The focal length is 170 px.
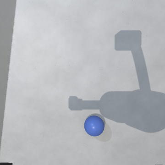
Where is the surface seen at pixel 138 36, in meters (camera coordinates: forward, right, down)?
(0.345, 0.112, -0.092)

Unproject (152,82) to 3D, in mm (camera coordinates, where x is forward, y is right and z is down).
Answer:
(370, 149, 1)

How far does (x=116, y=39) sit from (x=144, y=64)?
81 mm

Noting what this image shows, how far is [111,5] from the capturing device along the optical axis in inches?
12.79

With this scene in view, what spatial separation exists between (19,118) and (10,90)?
6.8 cm

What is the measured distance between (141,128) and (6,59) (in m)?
1.111

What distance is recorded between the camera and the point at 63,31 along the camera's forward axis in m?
0.325

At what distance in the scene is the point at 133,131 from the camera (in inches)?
15.48

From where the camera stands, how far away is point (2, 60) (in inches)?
47.36

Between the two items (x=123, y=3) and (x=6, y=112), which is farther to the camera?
(x=6, y=112)

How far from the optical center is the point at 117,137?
39.2 centimetres

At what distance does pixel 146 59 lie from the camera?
35.7 cm

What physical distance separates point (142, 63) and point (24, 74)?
0.248m

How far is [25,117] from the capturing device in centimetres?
35.7

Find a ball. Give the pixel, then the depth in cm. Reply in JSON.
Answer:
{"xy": [94, 125], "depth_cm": 33.4}

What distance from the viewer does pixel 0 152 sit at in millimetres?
370

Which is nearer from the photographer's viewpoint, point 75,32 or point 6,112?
point 75,32
